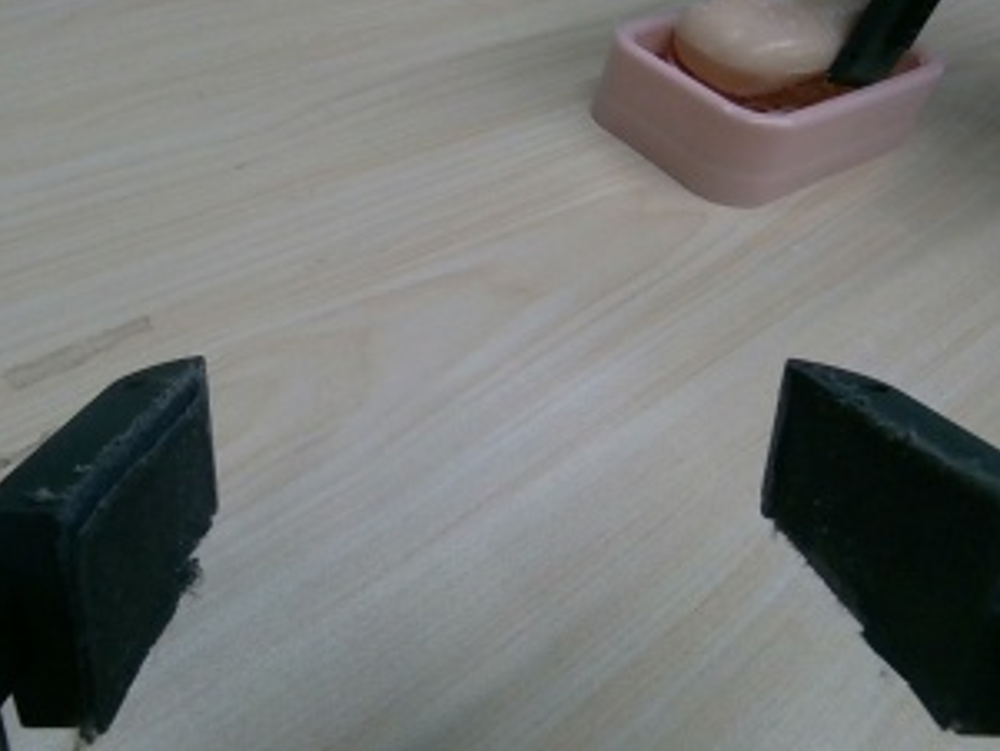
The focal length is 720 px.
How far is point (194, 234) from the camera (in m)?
0.234
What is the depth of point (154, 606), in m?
0.079
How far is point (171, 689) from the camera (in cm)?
14.5
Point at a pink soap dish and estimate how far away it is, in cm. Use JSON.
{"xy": [742, 154], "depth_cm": 25.3}
